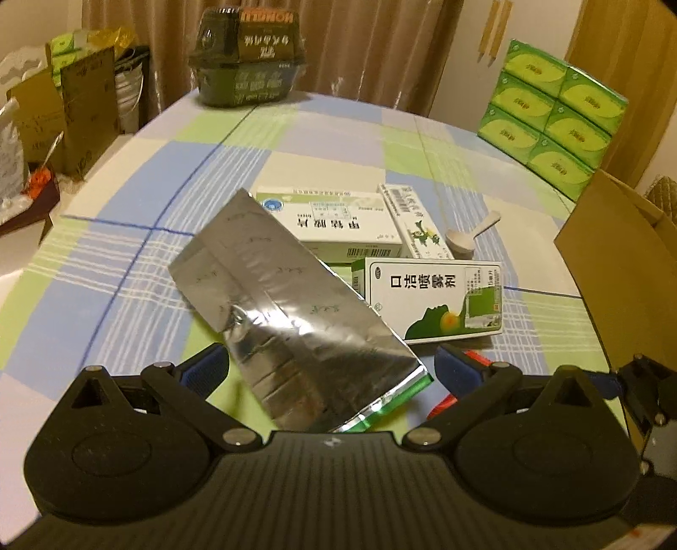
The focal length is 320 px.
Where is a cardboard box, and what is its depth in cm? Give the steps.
Pixel: (428, 300)
Opposite edges: (427, 259), (427, 342)
Size in pixels = 342 - 259 = 83 px
True size ≈ 5.4 cm
Depth = focal length * true size / size in pixels = 320 * 5.4 / 83 = 20.8 cm
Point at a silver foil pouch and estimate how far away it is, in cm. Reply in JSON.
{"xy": [323, 363], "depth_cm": 15.0}
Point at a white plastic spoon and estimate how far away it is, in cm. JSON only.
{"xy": [461, 243], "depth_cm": 28.7}
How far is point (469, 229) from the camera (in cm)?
33.1
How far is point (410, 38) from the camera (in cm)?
105.9
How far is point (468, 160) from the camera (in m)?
0.472
